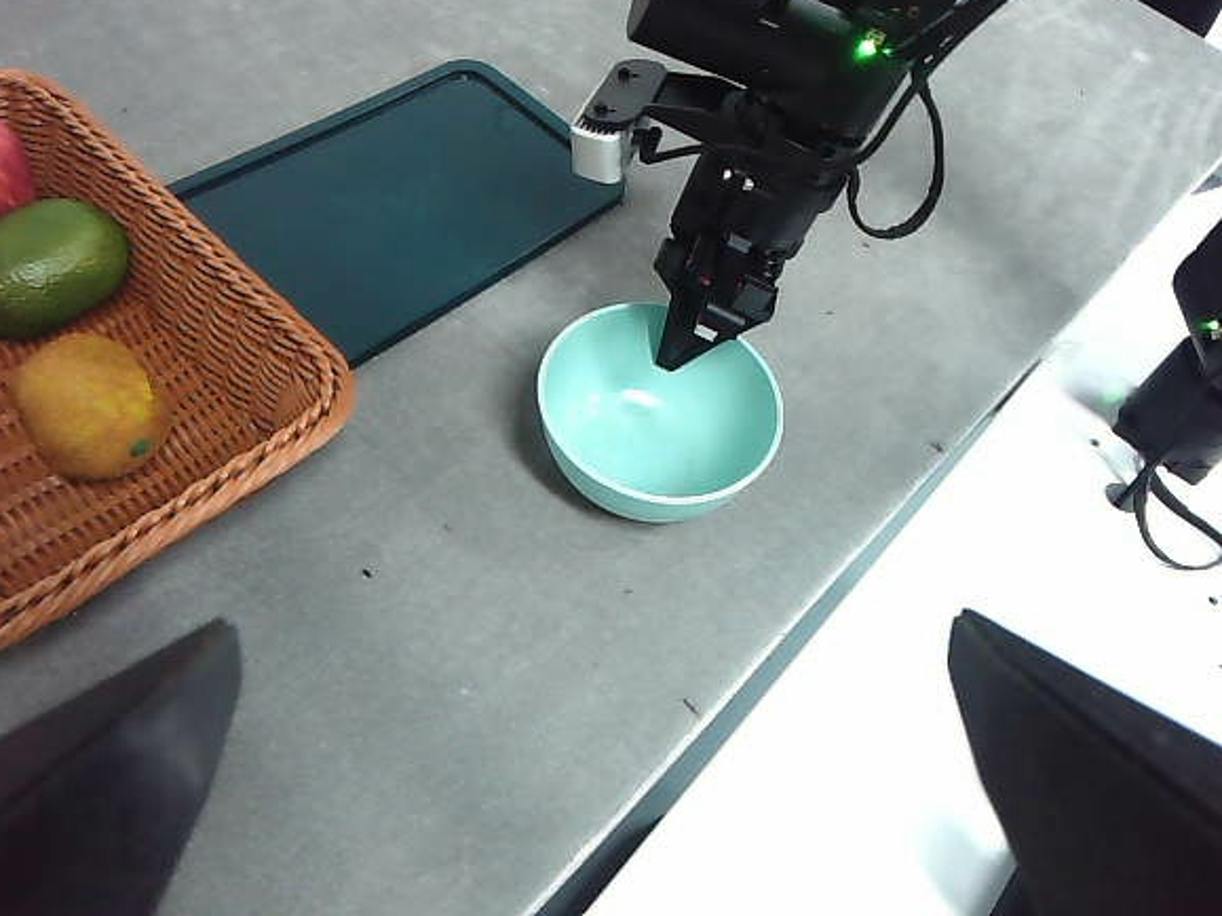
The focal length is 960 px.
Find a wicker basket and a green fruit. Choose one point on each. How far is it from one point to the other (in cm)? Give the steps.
Wicker basket: pixel (13, 545), depth ≈ 40.9 cm
Green fruit: pixel (49, 260), depth ≈ 44.0 cm
Difference in the image plane ≈ 12.6 cm
Depth difference = 44.0 − 40.9 = 3.1 cm
Straight-line distance = √(difference in the image plane² + depth difference²) = √(12.6² + 3.1²) = 13.0 cm
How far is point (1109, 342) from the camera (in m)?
0.620
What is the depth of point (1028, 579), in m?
0.503
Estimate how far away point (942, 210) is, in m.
0.675
